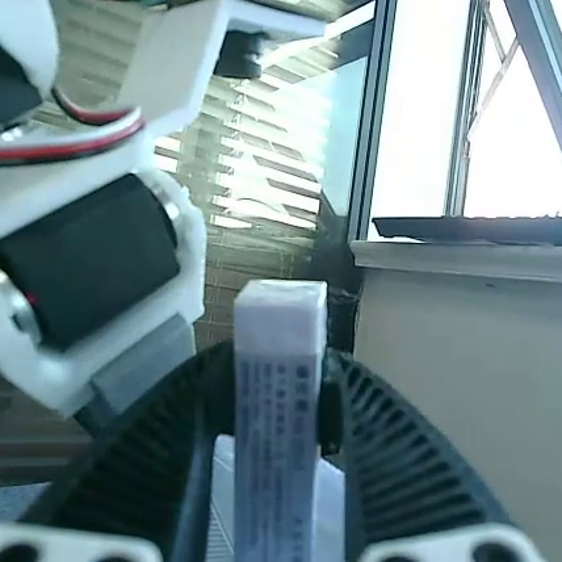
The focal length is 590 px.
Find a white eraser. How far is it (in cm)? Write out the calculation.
Location: (280, 431)
Edge pixels: (235, 421), (318, 421)
Apparent size = 318 − 235 = 83 px
Real size ≈ 1.6 cm
Depth = focal length × real size ÷ apparent size = 590 × 1.6 ÷ 83 = 11.4 cm
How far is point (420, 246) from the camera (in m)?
0.62
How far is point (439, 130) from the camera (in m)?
0.81
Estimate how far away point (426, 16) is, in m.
0.80
